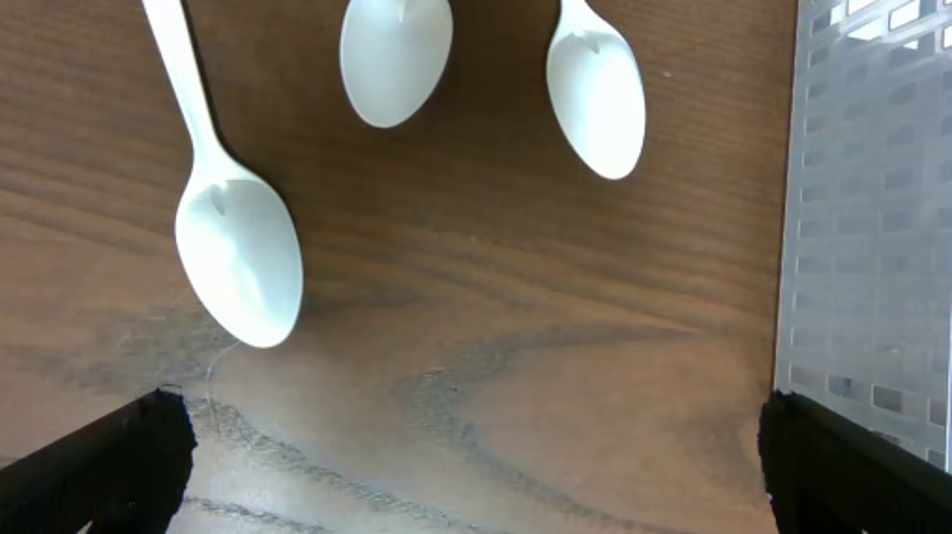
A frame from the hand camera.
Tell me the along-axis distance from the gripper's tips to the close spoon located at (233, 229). Around 10.5 centimeters forward.
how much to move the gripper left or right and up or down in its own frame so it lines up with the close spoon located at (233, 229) Move the gripper 7.7 centimeters to the left and 2.1 centimeters down.
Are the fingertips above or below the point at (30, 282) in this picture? In the picture, the fingertips are below the point at (30, 282).
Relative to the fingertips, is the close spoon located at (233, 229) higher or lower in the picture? The close spoon located at (233, 229) is higher in the picture.
